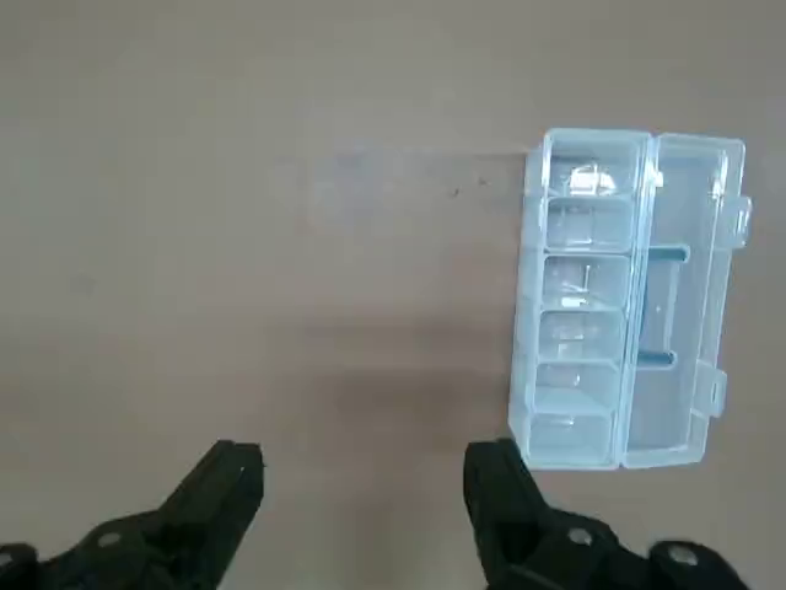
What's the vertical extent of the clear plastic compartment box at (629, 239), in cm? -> It stands 9.5 centimeters high.
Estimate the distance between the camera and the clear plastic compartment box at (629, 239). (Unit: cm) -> Depth: 49.2 centimeters.
